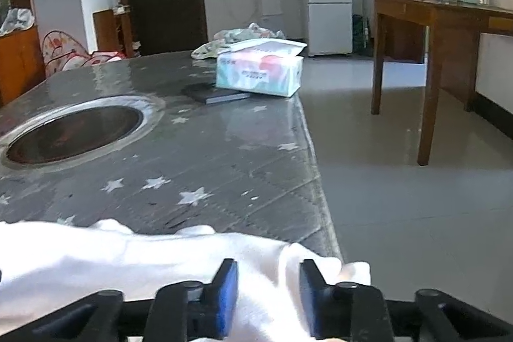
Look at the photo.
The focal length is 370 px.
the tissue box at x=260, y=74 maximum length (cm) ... 13.2
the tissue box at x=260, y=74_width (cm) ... 8.5
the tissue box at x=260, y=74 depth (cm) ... 54.4
